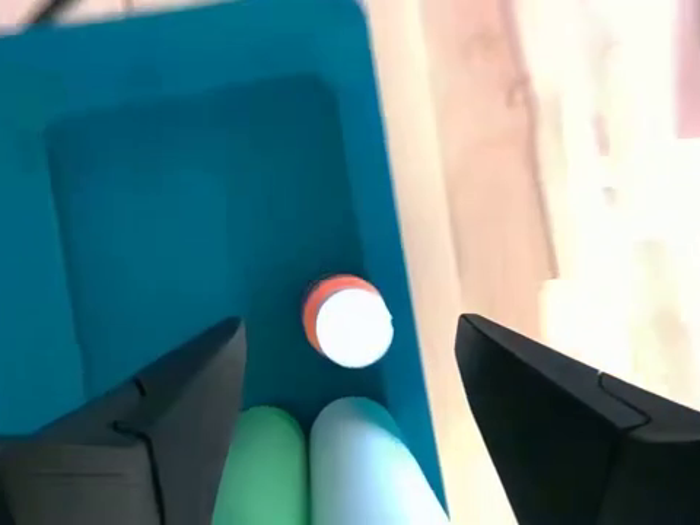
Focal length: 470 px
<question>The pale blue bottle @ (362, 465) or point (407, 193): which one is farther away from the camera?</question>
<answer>Point (407, 193).</answer>
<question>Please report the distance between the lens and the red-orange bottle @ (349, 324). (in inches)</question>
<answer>6.4 inches.</answer>
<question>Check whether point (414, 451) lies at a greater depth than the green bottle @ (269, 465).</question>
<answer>Yes.</answer>
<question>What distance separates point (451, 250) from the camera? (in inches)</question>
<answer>10.7 inches.</answer>
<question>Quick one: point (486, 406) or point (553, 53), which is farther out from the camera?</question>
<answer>Point (553, 53).</answer>
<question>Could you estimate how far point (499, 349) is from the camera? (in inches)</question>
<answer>3.5 inches.</answer>
